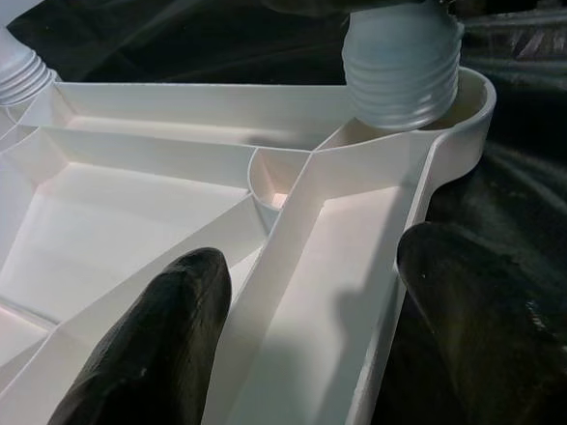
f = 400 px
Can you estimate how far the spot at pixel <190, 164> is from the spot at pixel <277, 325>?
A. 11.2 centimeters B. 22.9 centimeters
A
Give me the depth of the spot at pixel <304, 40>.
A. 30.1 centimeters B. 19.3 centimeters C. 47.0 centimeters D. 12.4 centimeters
A
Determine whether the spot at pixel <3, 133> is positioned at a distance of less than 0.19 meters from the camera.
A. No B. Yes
A
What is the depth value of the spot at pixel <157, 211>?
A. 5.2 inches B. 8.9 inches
B
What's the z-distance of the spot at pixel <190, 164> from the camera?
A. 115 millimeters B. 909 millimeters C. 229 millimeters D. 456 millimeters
C
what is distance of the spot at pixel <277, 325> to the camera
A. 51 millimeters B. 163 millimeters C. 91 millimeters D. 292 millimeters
B
